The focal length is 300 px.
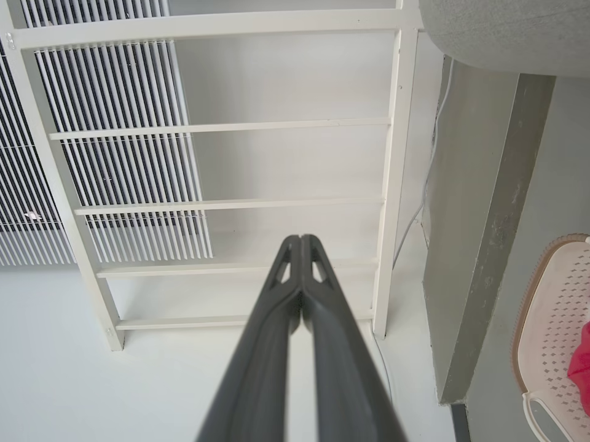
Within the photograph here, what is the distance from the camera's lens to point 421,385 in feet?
3.00

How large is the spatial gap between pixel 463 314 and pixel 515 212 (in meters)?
0.28

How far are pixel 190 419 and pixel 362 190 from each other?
898 millimetres

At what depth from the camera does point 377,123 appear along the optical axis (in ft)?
2.29

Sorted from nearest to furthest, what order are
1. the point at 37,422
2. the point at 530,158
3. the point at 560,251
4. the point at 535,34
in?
the point at 535,34 → the point at 560,251 → the point at 530,158 → the point at 37,422

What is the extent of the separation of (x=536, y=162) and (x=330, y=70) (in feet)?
1.88

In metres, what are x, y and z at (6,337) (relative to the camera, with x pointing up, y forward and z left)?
(-0.400, 0.981, 0.987)

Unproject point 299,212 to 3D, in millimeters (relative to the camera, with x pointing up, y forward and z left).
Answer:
(30, 1044, -20)

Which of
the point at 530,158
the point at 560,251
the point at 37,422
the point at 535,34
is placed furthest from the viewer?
the point at 37,422

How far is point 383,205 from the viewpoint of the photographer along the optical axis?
782mm

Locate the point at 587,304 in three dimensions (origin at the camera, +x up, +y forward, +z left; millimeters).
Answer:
(-125, 432, -436)

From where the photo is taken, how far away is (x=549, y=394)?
0.45 m

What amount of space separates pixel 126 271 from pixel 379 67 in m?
0.95

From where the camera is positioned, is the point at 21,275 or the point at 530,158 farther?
the point at 21,275

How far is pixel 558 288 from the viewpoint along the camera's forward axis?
0.43 metres

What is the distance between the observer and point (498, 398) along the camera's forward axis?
2.432 ft

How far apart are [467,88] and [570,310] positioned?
51.5 centimetres

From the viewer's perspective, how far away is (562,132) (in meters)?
0.52

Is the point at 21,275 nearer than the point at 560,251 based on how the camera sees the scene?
No

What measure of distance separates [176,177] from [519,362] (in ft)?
2.72

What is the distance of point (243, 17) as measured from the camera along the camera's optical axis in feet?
2.00

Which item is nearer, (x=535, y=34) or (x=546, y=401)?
(x=535, y=34)

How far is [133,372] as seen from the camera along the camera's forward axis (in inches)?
37.07
